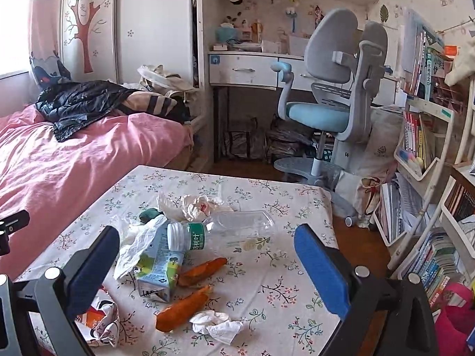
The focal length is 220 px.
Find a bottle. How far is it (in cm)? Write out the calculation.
Location: (226, 229)
Edge pixels: (217, 212), (223, 247)
Span in the image = sqrt((223 - 217)^2 + (247 - 212)^2) = 36 px
Physical span: about 5.1 cm
Depth = focal length * physical span / span in the image = 220 * 5.1 / 36 = 31.2 cm
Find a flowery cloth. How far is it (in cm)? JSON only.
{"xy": [265, 288], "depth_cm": 26.1}
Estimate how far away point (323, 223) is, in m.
0.367
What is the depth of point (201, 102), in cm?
123.3
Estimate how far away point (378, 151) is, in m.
0.746
